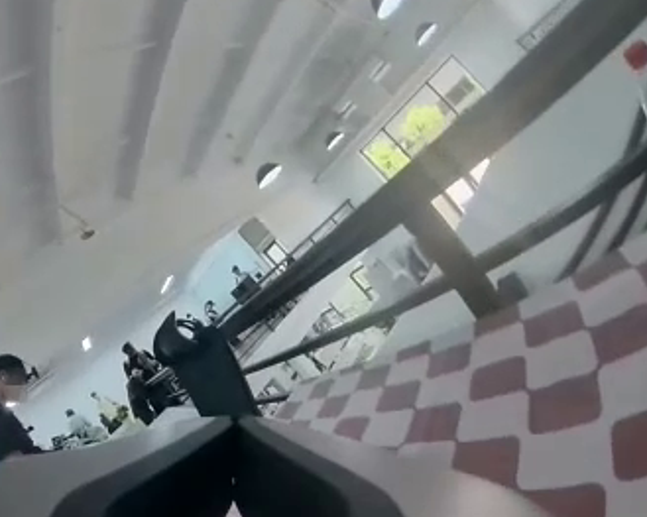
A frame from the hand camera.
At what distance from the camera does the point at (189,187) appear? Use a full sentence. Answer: The point at (189,187) has a depth from the camera of 5.23 m.
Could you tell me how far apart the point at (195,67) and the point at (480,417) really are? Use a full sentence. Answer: Measured point to point, the point at (195,67) and the point at (480,417) are 4.68 m apart.
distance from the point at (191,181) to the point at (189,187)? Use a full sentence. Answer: The distance of the point at (191,181) from the point at (189,187) is about 0.15 m.
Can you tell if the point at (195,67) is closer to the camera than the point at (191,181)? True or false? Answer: true
